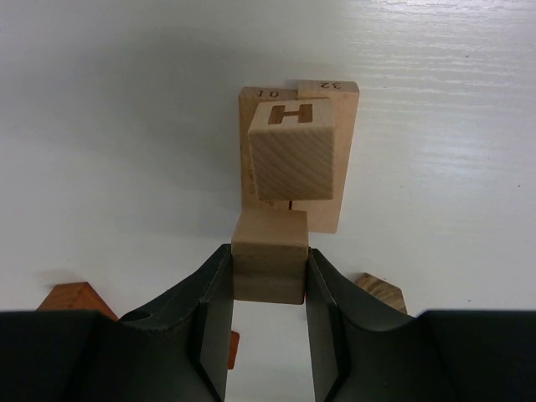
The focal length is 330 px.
<question>Does the tan cube at [291, 133] fit in 73 millimetres of space side to side?</question>
<answer>Yes</answer>
<question>Work out how far the tan cube at [291, 133] is from the camera's viewpoint. Answer in millimetres. Reply in plain English.</question>
<answer>Judging by eye, the tan cube at [291, 133] is 113 millimetres from the camera.</answer>
